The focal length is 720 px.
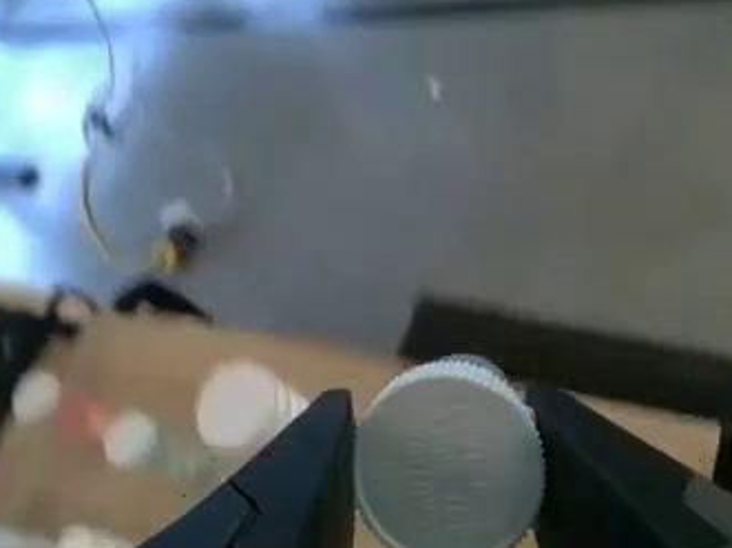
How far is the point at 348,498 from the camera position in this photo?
0.293ft

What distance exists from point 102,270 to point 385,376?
1.856 metres

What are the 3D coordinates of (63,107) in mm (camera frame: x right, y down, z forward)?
(-1083, -596, 2597)

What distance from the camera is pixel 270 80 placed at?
2192mm

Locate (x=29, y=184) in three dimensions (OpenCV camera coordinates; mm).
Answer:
(-1132, -301, 2442)

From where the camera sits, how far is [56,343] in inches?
28.34

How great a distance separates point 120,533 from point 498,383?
36.8 centimetres

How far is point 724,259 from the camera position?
1.352m

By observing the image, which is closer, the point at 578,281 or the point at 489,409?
the point at 489,409

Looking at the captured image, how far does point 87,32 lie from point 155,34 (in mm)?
384

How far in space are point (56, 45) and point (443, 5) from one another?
1626 mm

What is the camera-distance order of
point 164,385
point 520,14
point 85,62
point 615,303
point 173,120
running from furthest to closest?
point 85,62 > point 173,120 > point 520,14 > point 615,303 > point 164,385

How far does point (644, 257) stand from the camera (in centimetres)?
141.7

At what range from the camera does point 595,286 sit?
1.429 metres

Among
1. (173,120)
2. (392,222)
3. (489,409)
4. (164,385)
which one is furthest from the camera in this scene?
(173,120)

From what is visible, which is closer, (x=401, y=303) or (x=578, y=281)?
(x=578, y=281)

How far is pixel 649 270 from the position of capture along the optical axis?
1399mm

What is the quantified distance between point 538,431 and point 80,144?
8.455 ft

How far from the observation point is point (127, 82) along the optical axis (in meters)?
2.498

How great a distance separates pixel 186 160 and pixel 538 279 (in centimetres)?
117.5

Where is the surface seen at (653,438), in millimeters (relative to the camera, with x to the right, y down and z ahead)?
(179, 102, 439)

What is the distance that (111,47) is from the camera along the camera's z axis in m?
2.647
